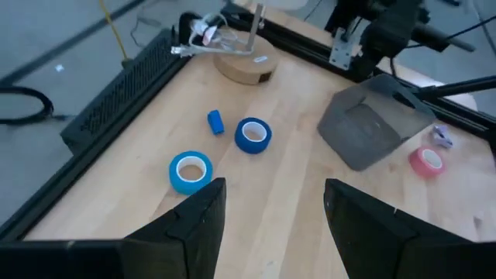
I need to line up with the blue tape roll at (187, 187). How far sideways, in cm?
9.9 left
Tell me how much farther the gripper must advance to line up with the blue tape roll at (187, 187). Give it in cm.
21.1
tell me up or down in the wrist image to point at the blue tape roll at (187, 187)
down
